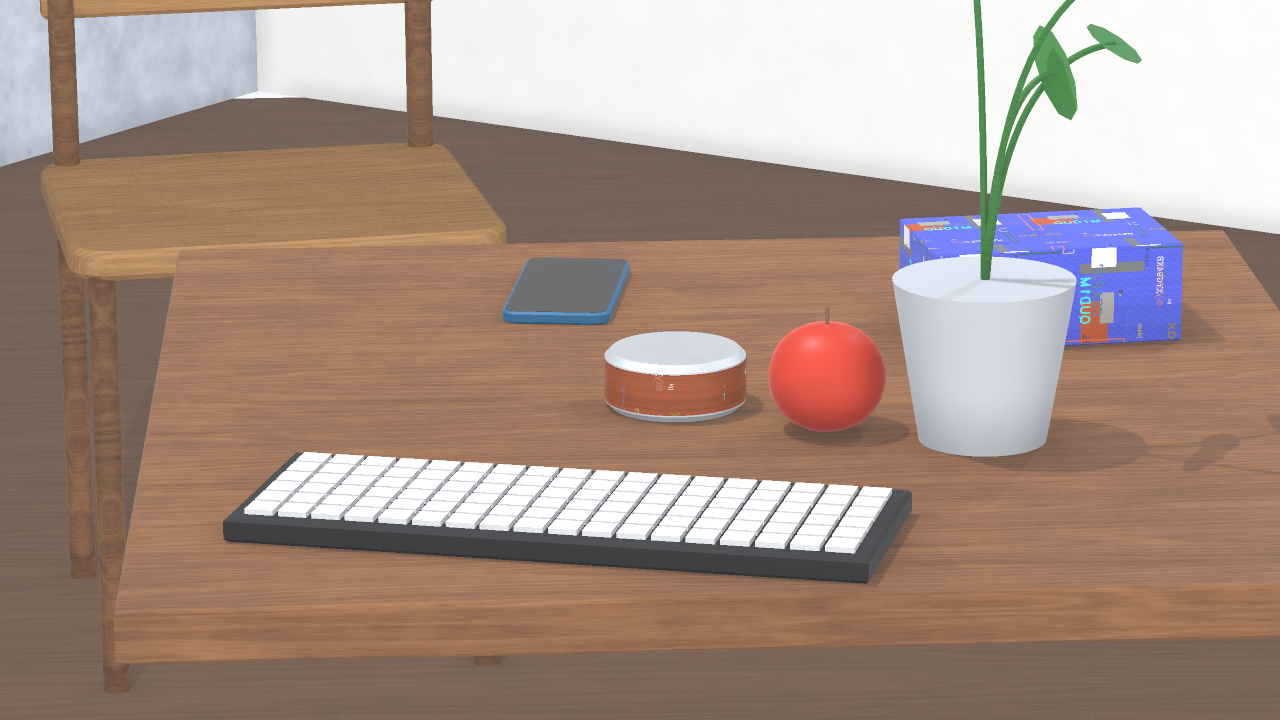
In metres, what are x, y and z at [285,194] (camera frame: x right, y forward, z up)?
(-0.366, 4.898, 0.171)

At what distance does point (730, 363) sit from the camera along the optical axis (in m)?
2.82

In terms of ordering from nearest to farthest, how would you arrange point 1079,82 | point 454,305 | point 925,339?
point 925,339 < point 454,305 < point 1079,82

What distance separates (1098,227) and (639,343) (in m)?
0.34

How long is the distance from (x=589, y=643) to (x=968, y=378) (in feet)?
1.11

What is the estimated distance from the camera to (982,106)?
2722 mm

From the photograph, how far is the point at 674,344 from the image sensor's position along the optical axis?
284.8 centimetres

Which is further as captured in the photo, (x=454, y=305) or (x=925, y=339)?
(x=454, y=305)

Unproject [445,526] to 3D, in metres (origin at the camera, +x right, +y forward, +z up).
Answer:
(-0.105, 2.571, -0.090)

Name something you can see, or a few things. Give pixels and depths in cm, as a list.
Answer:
- can (675,376): 280.1 cm

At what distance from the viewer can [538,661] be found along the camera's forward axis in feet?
16.01

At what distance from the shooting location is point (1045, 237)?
2.98m

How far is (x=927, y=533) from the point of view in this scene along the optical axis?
2599 millimetres

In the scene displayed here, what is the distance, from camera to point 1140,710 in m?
4.72

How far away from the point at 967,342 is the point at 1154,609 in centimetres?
26.1

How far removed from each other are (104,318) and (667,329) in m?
1.76

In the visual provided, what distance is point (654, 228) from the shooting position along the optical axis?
6662 millimetres

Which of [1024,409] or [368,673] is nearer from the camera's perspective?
[1024,409]
